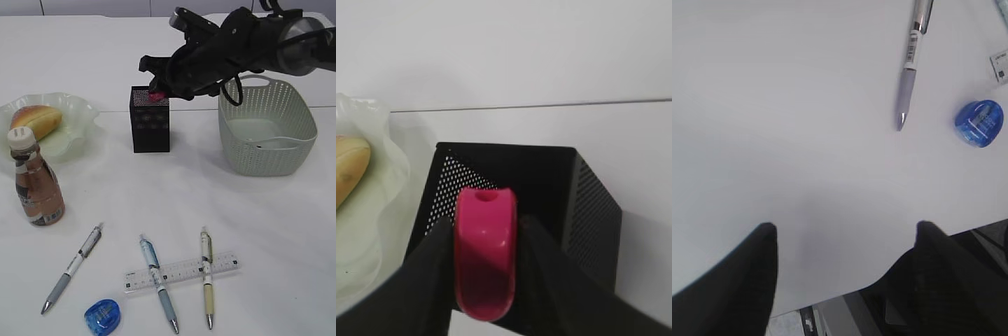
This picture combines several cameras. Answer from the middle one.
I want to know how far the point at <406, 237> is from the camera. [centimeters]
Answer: roughly 29.4 centimeters
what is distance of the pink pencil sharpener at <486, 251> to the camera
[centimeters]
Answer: roughly 10.4 centimeters
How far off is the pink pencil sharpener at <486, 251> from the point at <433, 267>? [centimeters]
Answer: roughly 2.2 centimeters
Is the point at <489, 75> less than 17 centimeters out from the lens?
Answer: nope
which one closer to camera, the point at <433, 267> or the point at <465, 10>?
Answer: the point at <433, 267>
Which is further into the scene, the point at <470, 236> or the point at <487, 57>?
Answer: the point at <487, 57>
